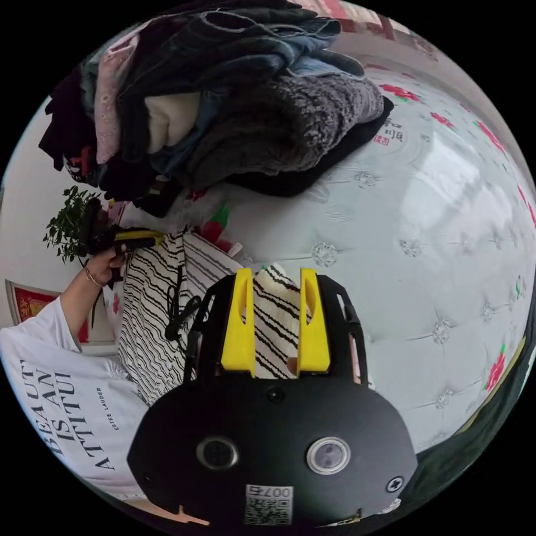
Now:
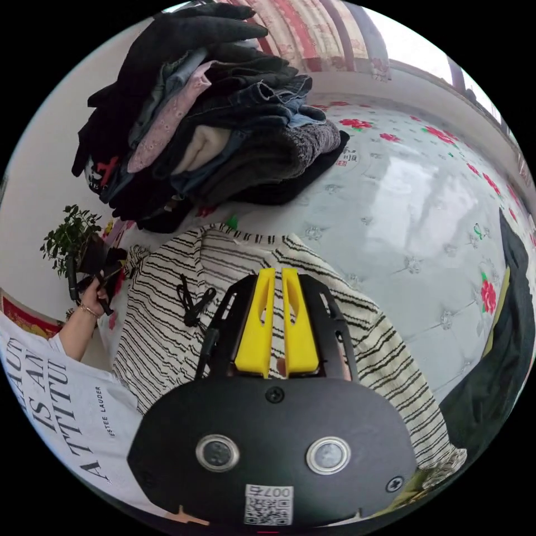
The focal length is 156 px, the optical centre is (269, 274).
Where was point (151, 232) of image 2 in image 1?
[145, 212]
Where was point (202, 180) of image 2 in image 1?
[184, 159]
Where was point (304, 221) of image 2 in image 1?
[316, 230]
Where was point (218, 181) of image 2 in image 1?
[200, 161]
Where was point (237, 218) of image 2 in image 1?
[229, 209]
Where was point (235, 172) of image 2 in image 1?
[215, 151]
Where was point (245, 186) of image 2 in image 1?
[230, 173]
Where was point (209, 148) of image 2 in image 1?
[174, 121]
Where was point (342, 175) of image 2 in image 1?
[380, 157]
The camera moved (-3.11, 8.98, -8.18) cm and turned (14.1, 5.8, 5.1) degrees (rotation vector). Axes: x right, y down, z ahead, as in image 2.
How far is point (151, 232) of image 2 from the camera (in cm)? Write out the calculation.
In image 1: (145, 212)
Lens distortion: too large to triangulate
Depth ≈ 48.7 cm
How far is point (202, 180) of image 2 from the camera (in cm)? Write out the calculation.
In image 1: (184, 159)
Lens distortion: too large to triangulate
Depth ≈ 32.2 cm
